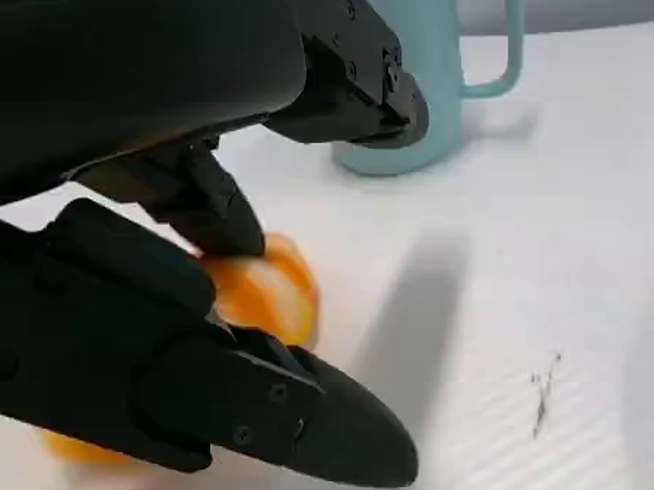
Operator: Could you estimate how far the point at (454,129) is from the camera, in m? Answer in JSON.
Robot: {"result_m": 0.283}
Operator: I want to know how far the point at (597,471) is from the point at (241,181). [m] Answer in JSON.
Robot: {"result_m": 0.235}
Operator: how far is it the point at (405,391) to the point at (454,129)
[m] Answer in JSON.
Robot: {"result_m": 0.153}
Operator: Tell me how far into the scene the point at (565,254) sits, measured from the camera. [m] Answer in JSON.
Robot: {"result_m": 0.211}
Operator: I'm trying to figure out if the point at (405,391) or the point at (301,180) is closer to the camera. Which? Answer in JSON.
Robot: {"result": "point at (405,391)"}
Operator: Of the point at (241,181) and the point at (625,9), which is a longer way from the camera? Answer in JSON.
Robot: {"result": "point at (625,9)"}
